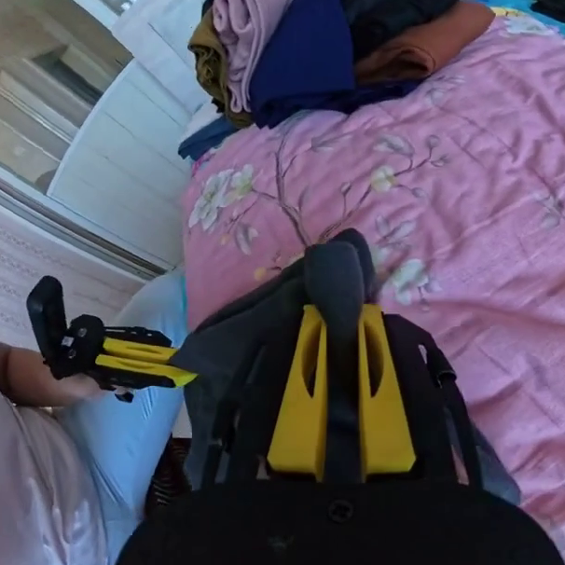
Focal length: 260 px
| distance camera to point <559, 161> | 12.2 cm. |
| spatial distance point <559, 161> to point <177, 114> | 116.4 cm. |
| closer: point <323, 195> or point <544, 394> | Point <544, 394>. |
| measured depth of point <540, 192> | 13.0 cm. |
